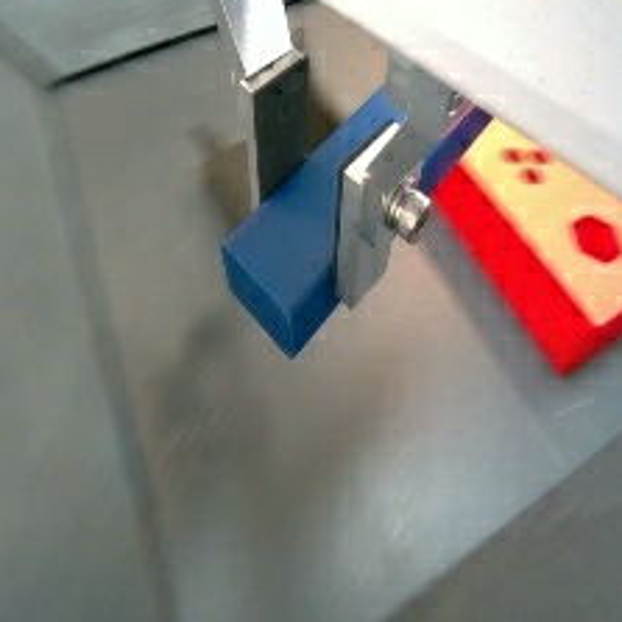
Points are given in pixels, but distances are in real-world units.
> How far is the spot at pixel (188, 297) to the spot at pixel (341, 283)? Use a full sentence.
Measured in 3D, the distance from the spot at pixel (188, 297) to the spot at pixel (341, 283) is 9 inches.
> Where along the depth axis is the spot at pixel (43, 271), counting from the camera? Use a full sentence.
Relative to the camera, the spot at pixel (43, 271) sits at a depth of 12 inches.
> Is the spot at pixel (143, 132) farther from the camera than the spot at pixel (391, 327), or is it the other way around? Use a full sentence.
Comparing the spot at pixel (391, 327) and the spot at pixel (143, 132), the more distant object is the spot at pixel (143, 132).
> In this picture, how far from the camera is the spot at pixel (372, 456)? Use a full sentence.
Along the camera's viewing axis, the spot at pixel (372, 456) is 11 inches out.
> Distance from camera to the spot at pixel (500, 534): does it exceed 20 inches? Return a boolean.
false
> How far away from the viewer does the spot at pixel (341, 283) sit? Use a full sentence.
From the viewpoint of this photo, the spot at pixel (341, 283) is 5 inches away.
